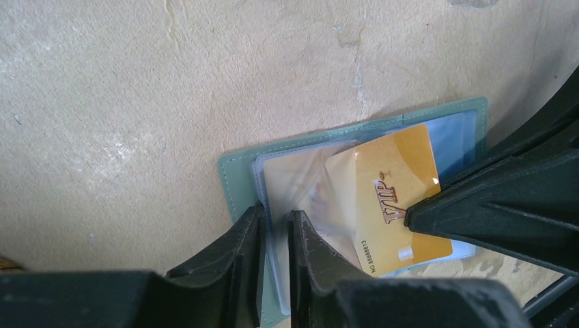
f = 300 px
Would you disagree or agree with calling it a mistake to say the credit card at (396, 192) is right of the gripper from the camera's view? Disagree
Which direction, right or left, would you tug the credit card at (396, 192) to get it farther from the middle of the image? Right
